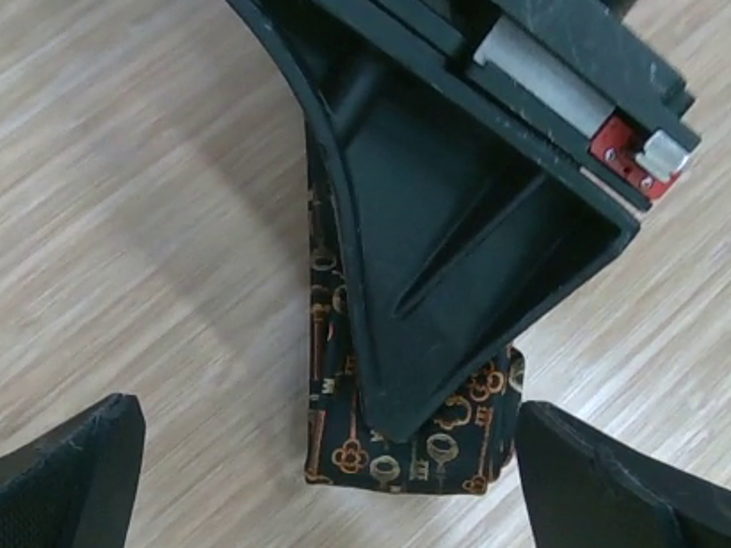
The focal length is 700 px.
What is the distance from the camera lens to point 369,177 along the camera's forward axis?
0.151m

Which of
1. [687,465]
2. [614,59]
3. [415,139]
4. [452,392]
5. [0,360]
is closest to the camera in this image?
[614,59]

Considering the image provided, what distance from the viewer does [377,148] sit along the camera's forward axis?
0.489 ft

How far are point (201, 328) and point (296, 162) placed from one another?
63 millimetres

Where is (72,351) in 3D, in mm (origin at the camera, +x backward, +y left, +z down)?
(-209, 90, 24)

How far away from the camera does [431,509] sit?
21.2 cm

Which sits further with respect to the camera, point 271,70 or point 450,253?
point 271,70

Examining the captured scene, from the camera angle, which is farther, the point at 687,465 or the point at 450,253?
the point at 687,465

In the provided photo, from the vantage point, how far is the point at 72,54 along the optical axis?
0.231 metres

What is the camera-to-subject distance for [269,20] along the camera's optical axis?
0.129 m

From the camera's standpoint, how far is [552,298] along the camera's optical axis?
0.156m

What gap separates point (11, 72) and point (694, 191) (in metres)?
0.233

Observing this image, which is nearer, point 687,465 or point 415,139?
point 415,139

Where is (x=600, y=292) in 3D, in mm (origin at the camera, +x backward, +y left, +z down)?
(-236, -78, 7)

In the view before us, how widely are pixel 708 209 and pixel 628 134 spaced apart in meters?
0.134

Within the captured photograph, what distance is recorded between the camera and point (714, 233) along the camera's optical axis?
247 millimetres

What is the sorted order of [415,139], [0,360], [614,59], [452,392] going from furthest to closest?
[0,360]
[452,392]
[415,139]
[614,59]

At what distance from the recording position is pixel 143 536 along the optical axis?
0.199m

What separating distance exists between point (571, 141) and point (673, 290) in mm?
128

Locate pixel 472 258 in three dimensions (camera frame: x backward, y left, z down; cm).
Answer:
(-15.8, -2.4, -0.3)

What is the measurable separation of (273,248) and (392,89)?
0.093m

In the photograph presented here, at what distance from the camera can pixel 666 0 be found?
0.266 meters

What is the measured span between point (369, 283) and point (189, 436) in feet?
0.283
